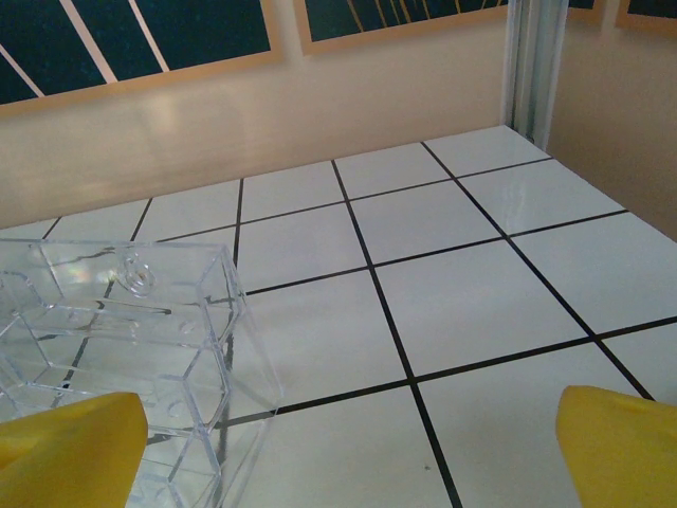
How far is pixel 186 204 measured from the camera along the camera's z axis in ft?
1.384

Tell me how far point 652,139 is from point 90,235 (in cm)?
49.8

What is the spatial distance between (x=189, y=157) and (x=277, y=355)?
11.99 inches

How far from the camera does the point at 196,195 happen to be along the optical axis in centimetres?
43.4

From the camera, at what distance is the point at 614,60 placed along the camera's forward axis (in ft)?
1.171

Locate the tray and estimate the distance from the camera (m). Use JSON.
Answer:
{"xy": [117, 339], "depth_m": 0.275}

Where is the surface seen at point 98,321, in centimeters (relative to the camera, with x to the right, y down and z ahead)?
(-16.9, 4.4, 29.3)

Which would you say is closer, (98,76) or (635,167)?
(635,167)

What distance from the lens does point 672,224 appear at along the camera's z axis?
316 millimetres

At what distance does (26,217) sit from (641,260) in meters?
0.584

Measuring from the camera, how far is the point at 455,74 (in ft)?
1.507

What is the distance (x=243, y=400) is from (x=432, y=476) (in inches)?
4.03

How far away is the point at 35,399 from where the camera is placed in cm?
24.3

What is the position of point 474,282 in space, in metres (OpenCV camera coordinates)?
(0.087, 0.015, 0.267)

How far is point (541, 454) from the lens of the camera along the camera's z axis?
0.176m

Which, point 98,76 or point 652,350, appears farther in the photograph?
point 98,76

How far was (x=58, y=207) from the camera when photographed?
1.535 ft

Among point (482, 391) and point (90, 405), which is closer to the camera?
point (90, 405)
